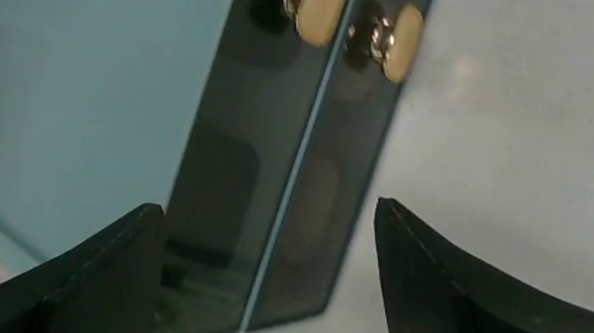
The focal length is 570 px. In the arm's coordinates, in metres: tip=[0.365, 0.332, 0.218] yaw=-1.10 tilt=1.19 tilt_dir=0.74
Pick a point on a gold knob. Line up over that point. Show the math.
Gold knob: pixel (380, 39)
Where the gripper would land: (479, 242)
Offset right in the picture ≈ -0.024 m
Offset up in the picture ≈ 0.100 m
Picture right, in the arm's axes = (cos(yaw), sin(yaw)) = (cos(-1.10), sin(-1.10)) = (0.454, -0.891)
Picture up, in the arm's axes = (-sin(yaw), cos(yaw)) = (0.891, 0.454)
Move = offset right × picture right + offset up × picture up = -0.024 × (0.454, -0.891) + 0.100 × (0.891, 0.454) = (0.078, 0.067) m
New position = tip + move = (0.365, 0.332) + (0.078, 0.067) = (0.443, 0.399) m
Distance to move = √(0.078² + 0.067²) = 0.103 m
Lined up already (within 0.02 m)? 0.103 ≥ 0.02, so no
